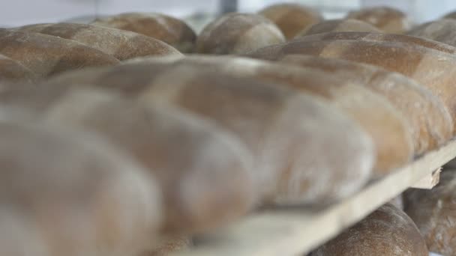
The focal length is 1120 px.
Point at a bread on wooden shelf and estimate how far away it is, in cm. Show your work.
Location: (259, 127)
Edge pixels: (67, 73), (369, 174)
Size in the image = sqrt((369 - 67)^2 + (174 - 73)^2) = 318 px
Actual size ≈ 25.0 cm
Depth = focal length * actual size / size in the image = 1120 * 25.0 / 318 = 88.1 cm
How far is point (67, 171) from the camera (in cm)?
73.1
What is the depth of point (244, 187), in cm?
81.5
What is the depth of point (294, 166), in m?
0.875
